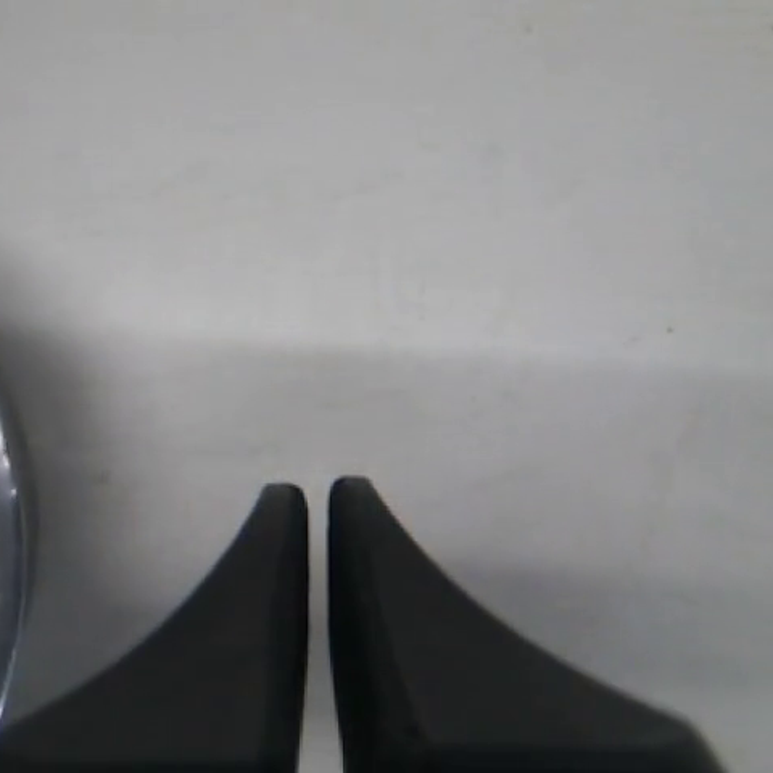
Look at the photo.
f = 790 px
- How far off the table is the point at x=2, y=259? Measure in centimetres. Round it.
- 0 cm.
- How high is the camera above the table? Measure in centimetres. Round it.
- 20 cm.
